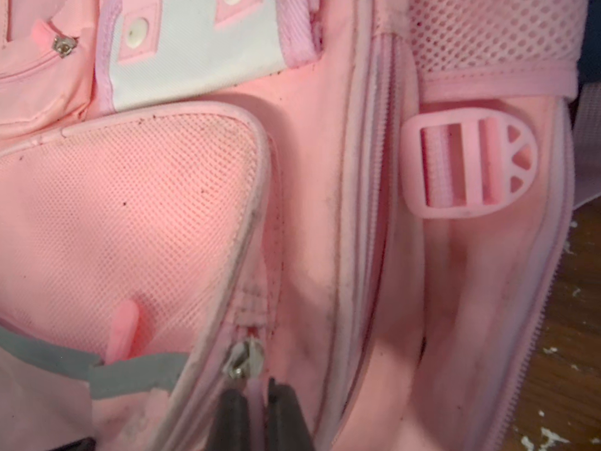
what is distance of the slider at column 237, row 358 to the camera
Answer in a sentence.
The estimated depth of the slider at column 237, row 358 from the camera is 10.8 centimeters.
What's the depth of the point at column 350, row 412 in this frame? Answer in a sentence.
The point at column 350, row 412 appears at a camera distance of 14.3 centimeters.
How far into the scene is the point at column 532, row 449, counting from the camera? Answer in a sentence.
The distance from the camera to the point at column 532, row 449 is 19.7 centimeters.
Determine the distance from the slider at column 237, row 358 to the point at column 68, row 110. Answer in a sentence.
Going straight from the slider at column 237, row 358 to the point at column 68, row 110 covers 14.3 centimeters.
quick q: the point at column 552, row 0 farther from cam than the point at column 51, row 219? (yes/no)
No.
What is the Euclidean distance between the point at column 350, row 412 and the point at column 532, row 449? Answer in a sentence.
As the crow flies, the point at column 350, row 412 to the point at column 532, row 449 is 10.6 centimeters.
